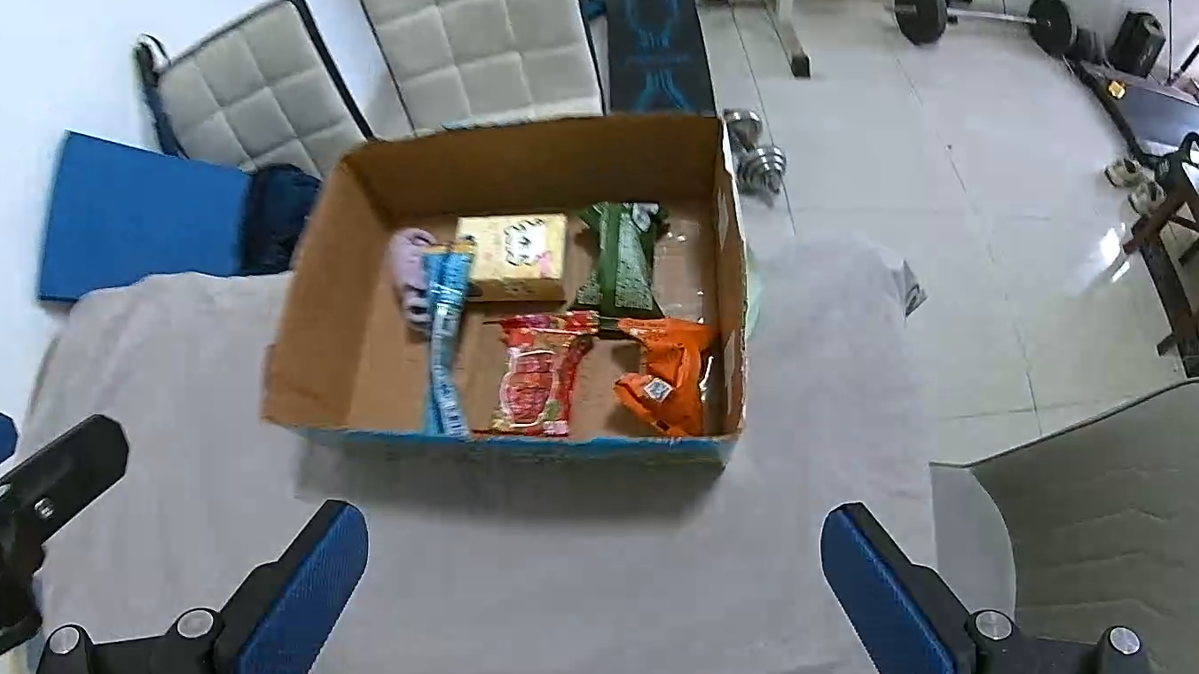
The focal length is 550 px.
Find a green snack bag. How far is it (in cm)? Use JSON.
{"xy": [619, 286], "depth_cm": 40.9}
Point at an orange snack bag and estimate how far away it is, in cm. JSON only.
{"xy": [663, 393], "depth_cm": 36.4}
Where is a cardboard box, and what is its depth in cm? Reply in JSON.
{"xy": [348, 373], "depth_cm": 45.1}
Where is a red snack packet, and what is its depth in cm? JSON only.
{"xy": [544, 349], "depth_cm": 41.3}
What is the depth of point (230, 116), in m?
0.844
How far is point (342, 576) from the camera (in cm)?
9.7
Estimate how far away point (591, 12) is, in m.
1.656
